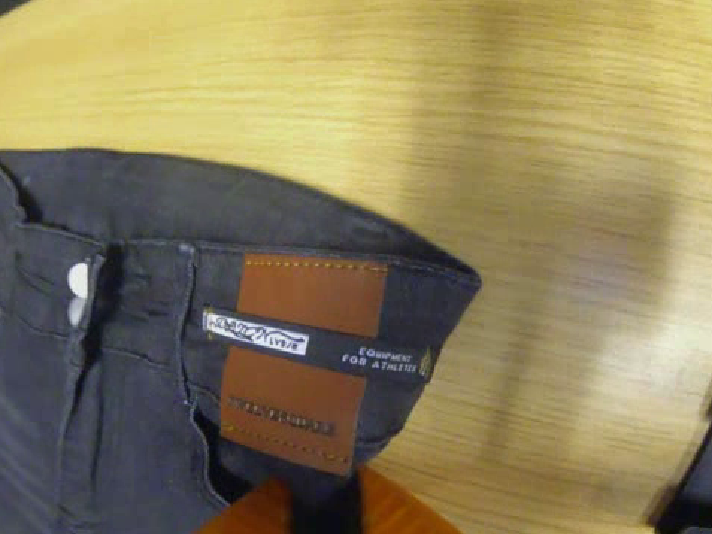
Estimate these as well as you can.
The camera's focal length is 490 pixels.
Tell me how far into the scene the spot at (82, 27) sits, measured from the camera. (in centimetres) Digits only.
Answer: 23.7
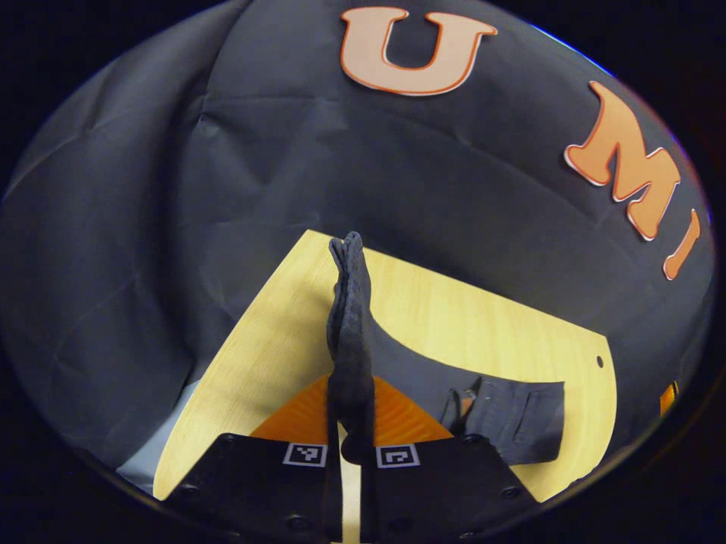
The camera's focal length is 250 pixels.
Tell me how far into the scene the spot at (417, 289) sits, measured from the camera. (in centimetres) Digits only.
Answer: 52.9
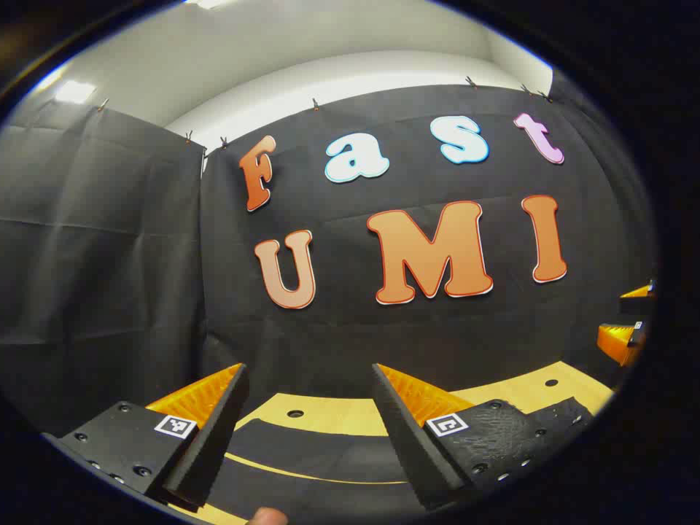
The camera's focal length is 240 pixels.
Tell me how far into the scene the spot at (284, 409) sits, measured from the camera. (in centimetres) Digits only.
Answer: 63.5
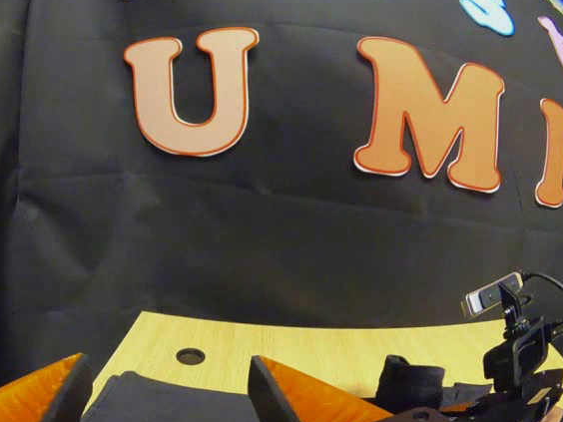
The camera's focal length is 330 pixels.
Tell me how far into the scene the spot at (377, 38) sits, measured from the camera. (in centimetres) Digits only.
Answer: 54.8
